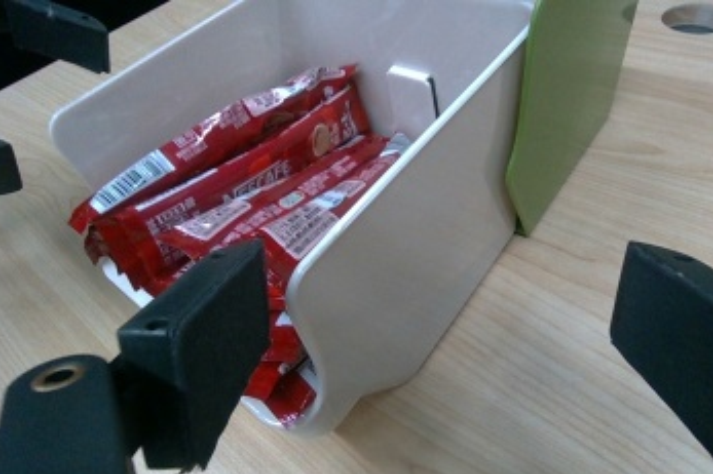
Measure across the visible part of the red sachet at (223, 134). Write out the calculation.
Real size ≈ 14.1 cm
Edge pixels: (70, 220), (347, 66)
Size in the image = √((347 - 70)² + (220 - 66)²) = 317 px
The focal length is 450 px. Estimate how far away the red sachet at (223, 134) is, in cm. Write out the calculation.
Distance = focal length · real size / size in the image = 450 · 14.1 / 317 = 20.0 cm
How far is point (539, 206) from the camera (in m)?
0.224
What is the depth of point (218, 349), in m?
0.072
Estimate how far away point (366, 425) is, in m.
0.186
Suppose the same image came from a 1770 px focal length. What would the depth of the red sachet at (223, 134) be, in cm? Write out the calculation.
Distance = focal length · real size / size in the image = 1770 · 14.1 / 317 = 78.7 cm
